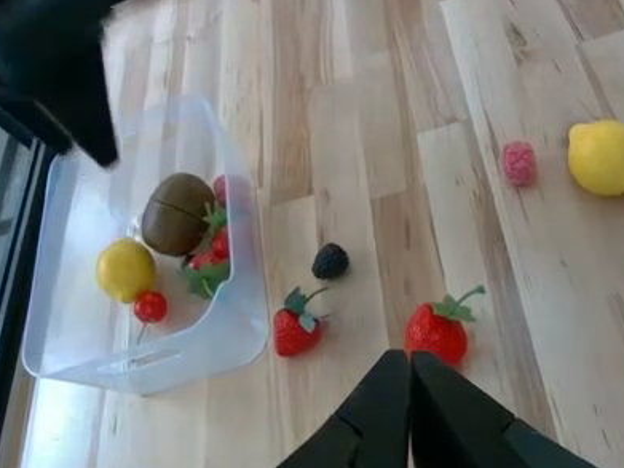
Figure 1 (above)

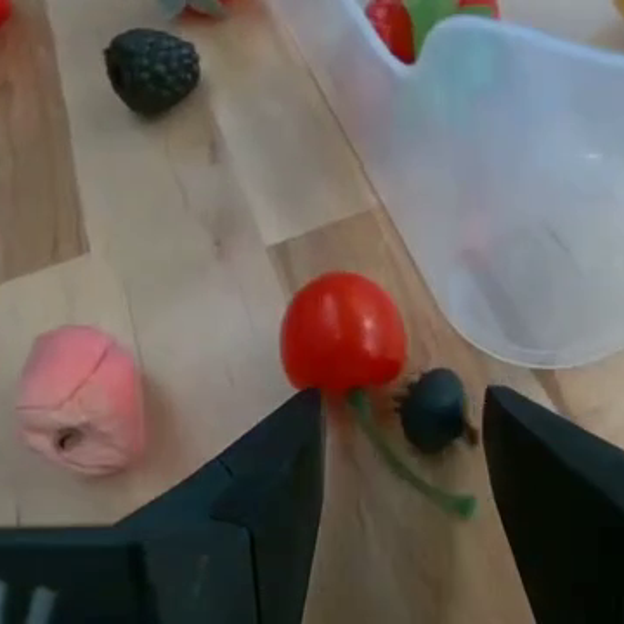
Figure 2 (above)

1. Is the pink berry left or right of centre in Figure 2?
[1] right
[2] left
2
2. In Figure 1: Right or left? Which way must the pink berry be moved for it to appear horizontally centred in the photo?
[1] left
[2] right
1
